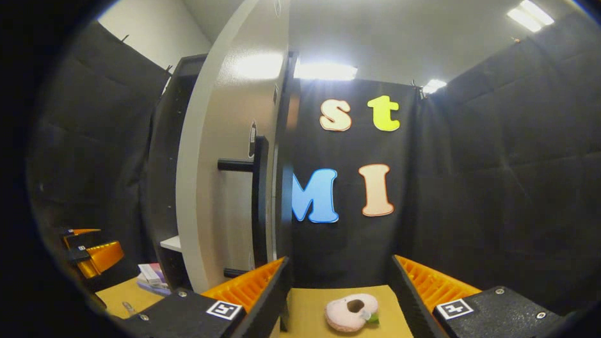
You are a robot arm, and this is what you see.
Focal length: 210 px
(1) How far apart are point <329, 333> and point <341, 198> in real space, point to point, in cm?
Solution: 69.9
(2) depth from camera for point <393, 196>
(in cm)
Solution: 94.6
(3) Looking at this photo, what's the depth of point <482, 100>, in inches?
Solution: 20.5
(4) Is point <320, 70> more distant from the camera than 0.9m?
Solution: Yes
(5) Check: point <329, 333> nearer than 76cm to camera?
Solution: Yes
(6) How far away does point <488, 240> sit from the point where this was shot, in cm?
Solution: 45.8
